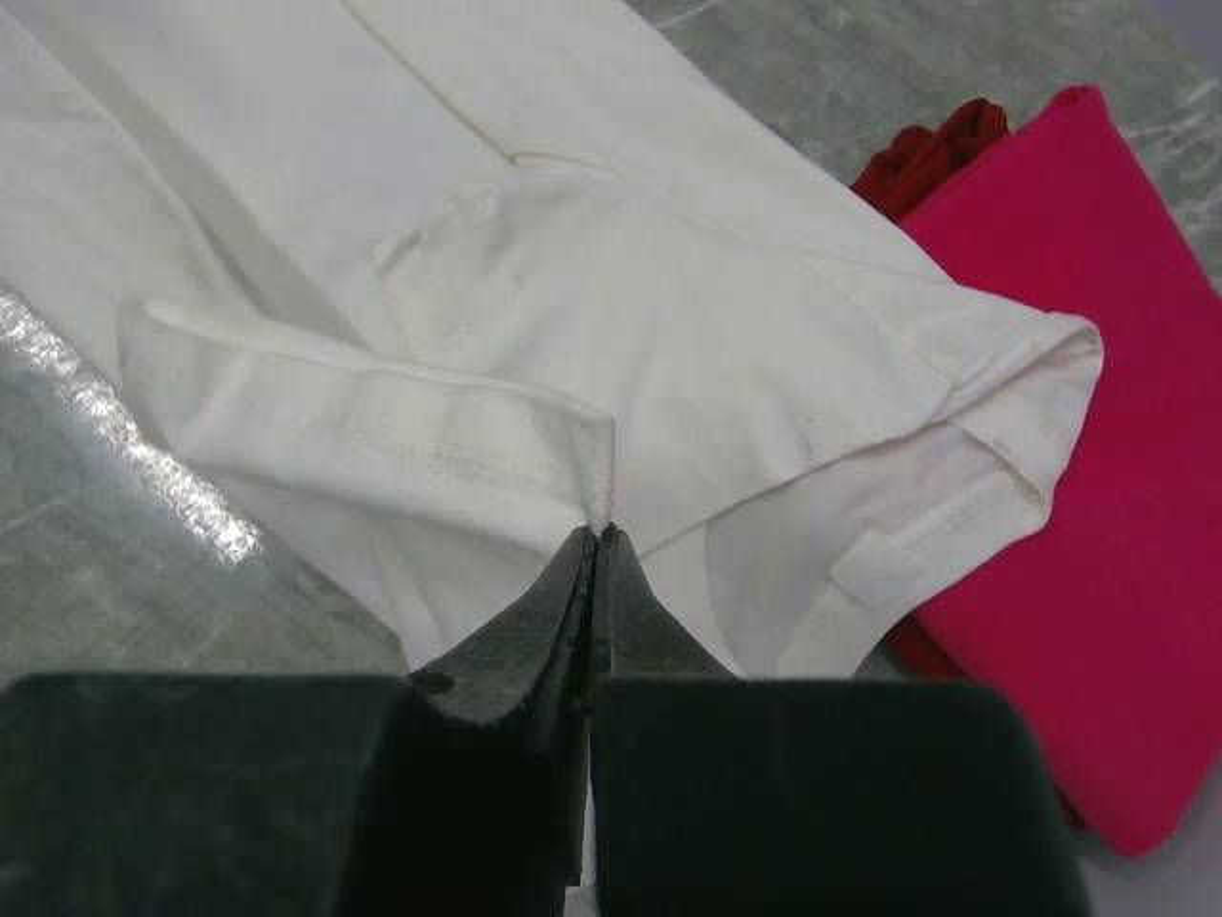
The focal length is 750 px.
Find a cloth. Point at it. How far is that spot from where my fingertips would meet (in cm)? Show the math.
Where the fingertips would meet: at (599, 548), depth ≈ 14.9 cm
Cloth: at (566, 249), depth ≈ 34.7 cm
Forward = object depth - fingertip depth = 34.7 - 14.9 = 19.8 cm
Right of the fingertips ≈ -2.2 cm
Down from the fingertips ≈ -11.3 cm
Straight-line distance = √(forward² + right² + down²) = √(19.8² + (-2.2)² + (-11.3)²) = 22.9 cm
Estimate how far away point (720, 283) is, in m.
0.323
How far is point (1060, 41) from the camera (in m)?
0.388
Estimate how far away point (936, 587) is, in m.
0.293
